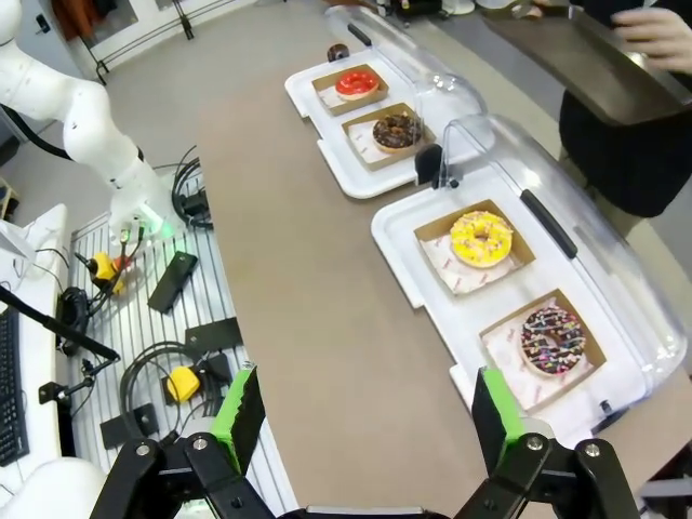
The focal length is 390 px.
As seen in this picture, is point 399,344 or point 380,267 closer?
point 399,344

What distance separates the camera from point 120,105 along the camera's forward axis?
9.022 feet

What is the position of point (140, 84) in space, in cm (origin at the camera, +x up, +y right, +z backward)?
(162.7, -183.6, -286.1)

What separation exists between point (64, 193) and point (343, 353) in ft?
9.332

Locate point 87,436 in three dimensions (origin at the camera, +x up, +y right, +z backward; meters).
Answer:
(-0.372, -0.577, -0.674)

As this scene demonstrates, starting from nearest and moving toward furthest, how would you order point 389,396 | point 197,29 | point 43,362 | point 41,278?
point 389,396
point 43,362
point 41,278
point 197,29

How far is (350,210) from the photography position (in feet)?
2.198

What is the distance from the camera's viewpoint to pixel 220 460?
0.092 metres

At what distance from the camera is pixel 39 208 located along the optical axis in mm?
2339

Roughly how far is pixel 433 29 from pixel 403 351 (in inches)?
111.42

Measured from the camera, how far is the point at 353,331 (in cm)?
56.0

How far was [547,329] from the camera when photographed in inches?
18.43

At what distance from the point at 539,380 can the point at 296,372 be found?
1.110 ft

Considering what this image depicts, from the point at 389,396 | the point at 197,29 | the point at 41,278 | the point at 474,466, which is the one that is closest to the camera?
the point at 474,466

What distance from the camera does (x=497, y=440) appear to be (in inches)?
4.31

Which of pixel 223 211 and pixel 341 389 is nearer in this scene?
pixel 341 389

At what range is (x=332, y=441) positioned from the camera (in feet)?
1.596

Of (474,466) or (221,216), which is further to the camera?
(221,216)

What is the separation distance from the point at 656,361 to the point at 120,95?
3834 millimetres

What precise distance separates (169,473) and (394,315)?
486 mm

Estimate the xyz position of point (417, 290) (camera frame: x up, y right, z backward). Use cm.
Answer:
(-3.1, 10.0, -54.8)

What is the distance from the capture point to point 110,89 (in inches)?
118.04

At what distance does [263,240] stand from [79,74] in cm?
365.8
